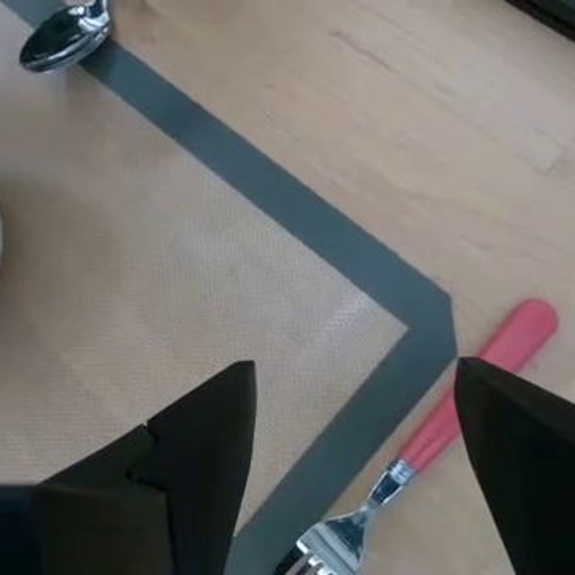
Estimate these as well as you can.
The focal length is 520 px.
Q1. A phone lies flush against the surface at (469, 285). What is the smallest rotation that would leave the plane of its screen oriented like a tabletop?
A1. About 0 deg

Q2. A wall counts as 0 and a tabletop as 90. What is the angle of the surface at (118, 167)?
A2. About 90 deg

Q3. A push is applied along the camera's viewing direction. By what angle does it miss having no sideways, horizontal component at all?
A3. About 17 deg

